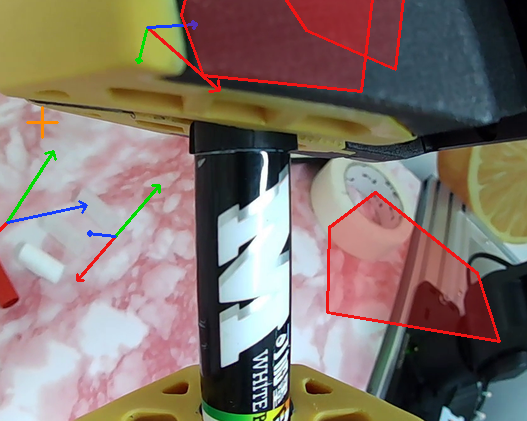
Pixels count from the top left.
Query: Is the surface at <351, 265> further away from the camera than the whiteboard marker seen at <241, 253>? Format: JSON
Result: {"answer": true}
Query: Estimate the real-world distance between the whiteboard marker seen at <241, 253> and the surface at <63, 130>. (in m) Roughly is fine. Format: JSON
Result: {"answer_m": 0.32}
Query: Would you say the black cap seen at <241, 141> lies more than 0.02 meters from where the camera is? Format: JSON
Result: {"answer": true}
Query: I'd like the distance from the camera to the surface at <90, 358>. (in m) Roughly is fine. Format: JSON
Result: {"answer_m": 0.24}
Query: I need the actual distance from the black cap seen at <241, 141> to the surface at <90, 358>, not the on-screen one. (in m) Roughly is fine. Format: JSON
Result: {"answer_m": 0.24}
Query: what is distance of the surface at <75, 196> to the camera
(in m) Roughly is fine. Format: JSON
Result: {"answer_m": 0.30}
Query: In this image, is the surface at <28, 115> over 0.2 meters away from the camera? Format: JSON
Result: {"answer": true}
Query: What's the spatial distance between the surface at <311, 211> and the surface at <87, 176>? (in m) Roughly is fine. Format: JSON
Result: {"answer_m": 0.22}
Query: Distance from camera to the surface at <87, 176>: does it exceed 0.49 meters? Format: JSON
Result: {"answer": false}
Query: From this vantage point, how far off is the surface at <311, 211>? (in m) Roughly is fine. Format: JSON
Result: {"answer_m": 0.42}
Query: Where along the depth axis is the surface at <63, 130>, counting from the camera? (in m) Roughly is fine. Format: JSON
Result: {"answer_m": 0.32}
